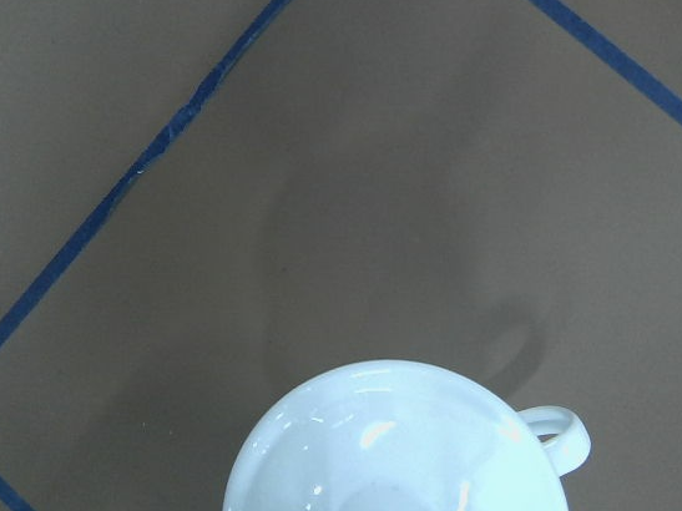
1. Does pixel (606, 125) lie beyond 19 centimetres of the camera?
yep
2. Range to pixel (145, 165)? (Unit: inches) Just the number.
12.6
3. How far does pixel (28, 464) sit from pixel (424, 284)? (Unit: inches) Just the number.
9.6
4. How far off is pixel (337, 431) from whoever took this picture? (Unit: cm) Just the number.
19.1
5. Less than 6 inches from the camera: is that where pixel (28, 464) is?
nope
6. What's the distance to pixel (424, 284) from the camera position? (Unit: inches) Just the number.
12.0
